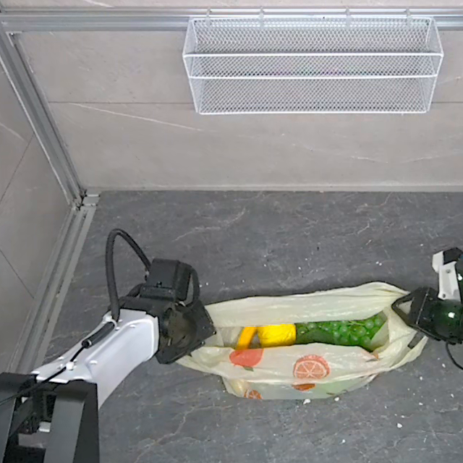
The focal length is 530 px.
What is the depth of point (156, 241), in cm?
114.4
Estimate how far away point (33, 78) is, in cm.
103.3
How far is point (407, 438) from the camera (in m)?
0.873
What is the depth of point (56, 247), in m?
1.198
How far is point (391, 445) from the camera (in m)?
0.865
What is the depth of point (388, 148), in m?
1.180
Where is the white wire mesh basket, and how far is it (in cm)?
(351, 71), 90.2 cm
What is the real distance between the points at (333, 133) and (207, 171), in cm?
31.0
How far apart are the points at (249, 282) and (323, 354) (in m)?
0.297
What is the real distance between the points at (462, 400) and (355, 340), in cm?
20.9
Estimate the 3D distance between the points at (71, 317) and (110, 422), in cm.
23.7
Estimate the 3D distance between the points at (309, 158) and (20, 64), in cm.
60.1
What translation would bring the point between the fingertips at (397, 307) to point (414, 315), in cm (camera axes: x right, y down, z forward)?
0.7, -0.1, -10.5
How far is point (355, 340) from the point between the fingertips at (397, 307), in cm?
10.6
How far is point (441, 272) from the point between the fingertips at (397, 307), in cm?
10.7
